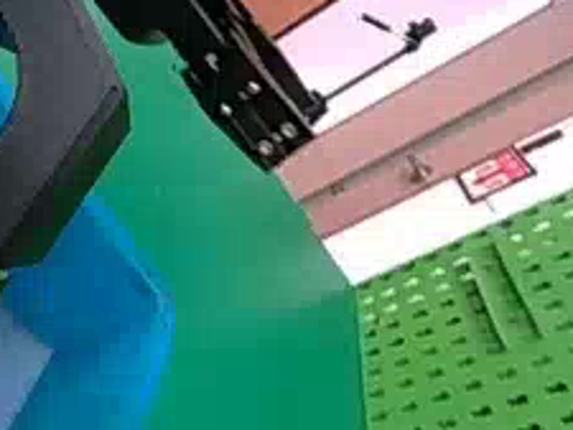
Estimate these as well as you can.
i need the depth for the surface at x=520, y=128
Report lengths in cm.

Approx. 153.6 cm

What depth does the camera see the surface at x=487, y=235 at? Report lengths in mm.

Approx. 1112 mm

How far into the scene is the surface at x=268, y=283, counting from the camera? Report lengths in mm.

Approx. 816 mm

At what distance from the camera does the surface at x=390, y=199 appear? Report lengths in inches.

Approx. 64.9 in

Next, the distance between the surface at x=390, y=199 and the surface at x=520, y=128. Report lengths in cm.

Approx. 38.9 cm

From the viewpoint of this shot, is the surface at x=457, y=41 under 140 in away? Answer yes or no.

Yes

